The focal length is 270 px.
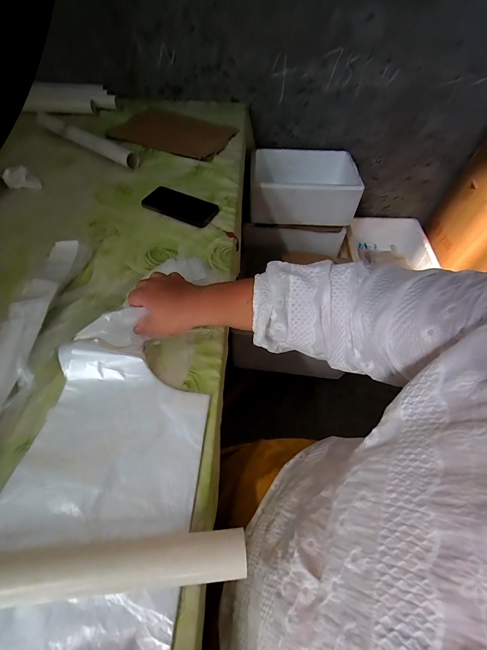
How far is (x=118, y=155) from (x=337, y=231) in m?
0.775

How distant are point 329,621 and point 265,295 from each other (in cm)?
28.2

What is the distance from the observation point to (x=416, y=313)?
247 millimetres

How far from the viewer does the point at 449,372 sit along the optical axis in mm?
199

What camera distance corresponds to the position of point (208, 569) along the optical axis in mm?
261

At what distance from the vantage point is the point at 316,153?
3.372 ft

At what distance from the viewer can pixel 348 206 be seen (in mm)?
979

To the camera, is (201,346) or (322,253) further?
(322,253)

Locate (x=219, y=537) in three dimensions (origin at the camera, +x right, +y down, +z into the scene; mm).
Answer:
(-24, 217, 279)

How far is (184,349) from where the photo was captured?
432 mm

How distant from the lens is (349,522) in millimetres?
201

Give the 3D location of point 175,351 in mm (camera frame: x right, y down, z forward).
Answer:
(-108, 42, 431)

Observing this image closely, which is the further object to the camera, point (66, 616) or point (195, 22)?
point (195, 22)

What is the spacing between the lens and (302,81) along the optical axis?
33.50 inches

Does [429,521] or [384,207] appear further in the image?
[384,207]

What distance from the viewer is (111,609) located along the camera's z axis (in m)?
0.264

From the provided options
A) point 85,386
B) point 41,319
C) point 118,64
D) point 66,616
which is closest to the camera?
point 66,616

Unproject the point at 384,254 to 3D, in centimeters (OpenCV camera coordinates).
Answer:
(59.1, -29.4, 114.3)

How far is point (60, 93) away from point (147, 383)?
0.949 meters

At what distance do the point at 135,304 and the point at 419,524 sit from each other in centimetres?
38.9

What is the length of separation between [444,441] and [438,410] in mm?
24

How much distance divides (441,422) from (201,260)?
0.450 metres

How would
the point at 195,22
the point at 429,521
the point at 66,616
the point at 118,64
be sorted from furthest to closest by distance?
the point at 118,64
the point at 195,22
the point at 66,616
the point at 429,521
